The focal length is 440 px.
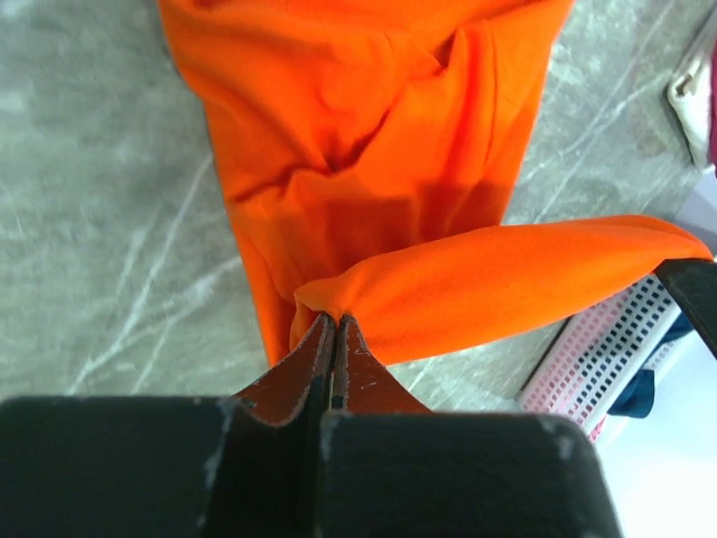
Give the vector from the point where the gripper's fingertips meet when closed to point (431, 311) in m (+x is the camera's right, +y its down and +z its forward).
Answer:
(0.034, -0.003, 0.016)

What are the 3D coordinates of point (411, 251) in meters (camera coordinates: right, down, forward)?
(0.021, -0.008, 0.172)

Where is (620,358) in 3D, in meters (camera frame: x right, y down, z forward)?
(0.315, 0.103, 0.519)

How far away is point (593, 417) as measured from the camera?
21.07 inches

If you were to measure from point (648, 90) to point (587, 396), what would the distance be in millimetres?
355

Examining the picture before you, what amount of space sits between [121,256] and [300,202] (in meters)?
0.085

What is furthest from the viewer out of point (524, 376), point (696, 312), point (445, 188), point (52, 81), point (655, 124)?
point (524, 376)

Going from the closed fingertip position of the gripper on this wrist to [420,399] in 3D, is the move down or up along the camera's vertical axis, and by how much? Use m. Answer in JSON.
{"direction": "down", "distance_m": 0.114}

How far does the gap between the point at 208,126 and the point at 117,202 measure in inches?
1.94

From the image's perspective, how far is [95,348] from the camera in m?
0.207

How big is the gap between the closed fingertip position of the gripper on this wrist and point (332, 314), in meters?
0.007

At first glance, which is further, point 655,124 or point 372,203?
point 655,124

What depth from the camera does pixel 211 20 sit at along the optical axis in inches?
6.16

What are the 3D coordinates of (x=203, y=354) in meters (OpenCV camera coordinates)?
(-0.087, 0.047, 0.248)

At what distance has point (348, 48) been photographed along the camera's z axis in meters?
0.194

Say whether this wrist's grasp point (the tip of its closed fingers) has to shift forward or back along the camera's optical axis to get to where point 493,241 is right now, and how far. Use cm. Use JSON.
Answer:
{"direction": "forward", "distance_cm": 3.3}

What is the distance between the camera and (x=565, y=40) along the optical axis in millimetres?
295

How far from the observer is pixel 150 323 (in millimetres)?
217

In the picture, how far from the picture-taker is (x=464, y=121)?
0.251m

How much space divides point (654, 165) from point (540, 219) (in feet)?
0.707

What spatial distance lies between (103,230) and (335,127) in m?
0.114

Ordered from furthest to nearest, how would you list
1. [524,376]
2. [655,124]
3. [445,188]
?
1. [524,376]
2. [655,124]
3. [445,188]

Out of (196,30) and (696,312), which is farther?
(696,312)

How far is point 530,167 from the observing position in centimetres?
35.0

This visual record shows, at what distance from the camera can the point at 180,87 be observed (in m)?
0.172

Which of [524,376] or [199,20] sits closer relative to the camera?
[199,20]

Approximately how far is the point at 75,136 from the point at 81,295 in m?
0.070
